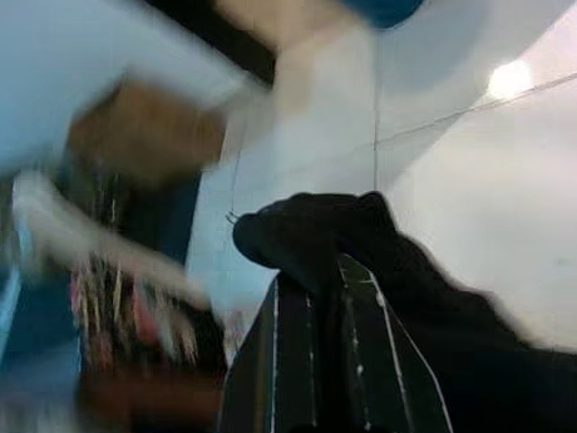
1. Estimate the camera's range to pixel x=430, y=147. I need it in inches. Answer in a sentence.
The estimated depth of pixel x=430, y=147 from the camera is 36.5 in.
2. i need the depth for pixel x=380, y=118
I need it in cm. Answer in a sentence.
In camera coordinates, pixel x=380, y=118 has a depth of 104.2 cm.
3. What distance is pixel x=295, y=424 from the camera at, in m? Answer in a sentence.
In this image, the depth of pixel x=295, y=424 is roughly 0.064 m.
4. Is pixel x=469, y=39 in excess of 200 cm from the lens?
No.
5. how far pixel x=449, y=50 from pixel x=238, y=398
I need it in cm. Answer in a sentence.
As the crow flies, pixel x=449, y=50 to pixel x=238, y=398 is 100.5 cm.
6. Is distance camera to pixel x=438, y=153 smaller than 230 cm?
Yes.
